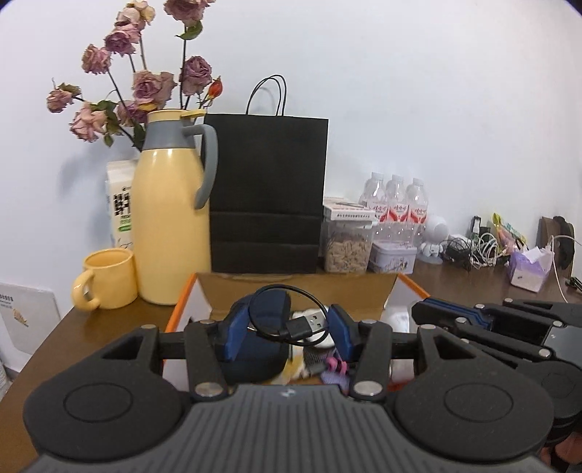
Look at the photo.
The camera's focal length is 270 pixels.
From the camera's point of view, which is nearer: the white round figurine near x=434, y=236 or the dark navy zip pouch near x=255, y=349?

the dark navy zip pouch

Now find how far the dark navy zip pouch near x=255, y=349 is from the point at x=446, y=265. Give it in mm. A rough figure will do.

661 millimetres

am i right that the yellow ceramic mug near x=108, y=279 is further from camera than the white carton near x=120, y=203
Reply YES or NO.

NO

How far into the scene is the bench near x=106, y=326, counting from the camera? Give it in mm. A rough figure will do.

328 millimetres

